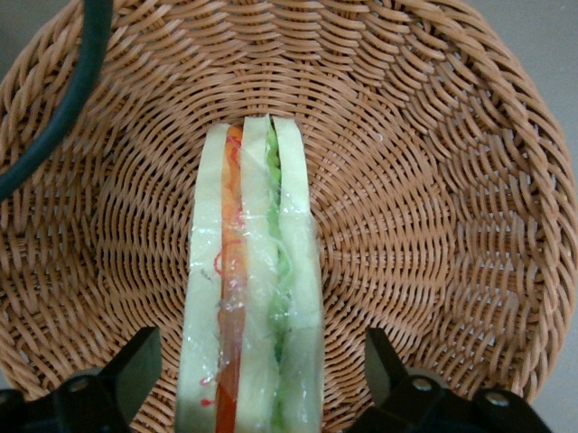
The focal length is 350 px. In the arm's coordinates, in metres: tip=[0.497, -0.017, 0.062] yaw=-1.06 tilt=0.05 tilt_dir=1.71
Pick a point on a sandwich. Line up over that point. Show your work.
Sandwich: at (254, 298)
Where the gripper would land: (265, 333)
Error right in the picture ≈ 0.001 m
Error up in the picture ≈ 0.031 m
Picture right, in the arm's axes = (cos(yaw), sin(yaw)) = (cos(-1.06), sin(-1.06)) = (0.489, -0.872)
Picture up, in the arm's axes = (-sin(yaw), cos(yaw)) = (0.872, 0.489)
Move = error right × picture right + error up × picture up = 0.001 × (0.489, -0.872) + 0.031 × (0.872, 0.489) = (0.028, 0.014) m
Goal = tip + move = (0.497, -0.017) + (0.028, 0.014) = (0.525, -0.003) m
Distance to move = √(0.028² + 0.014²) = 0.031 m
Lined up before the move (within 0.02 m)? 0.031 ≥ 0.02, so no
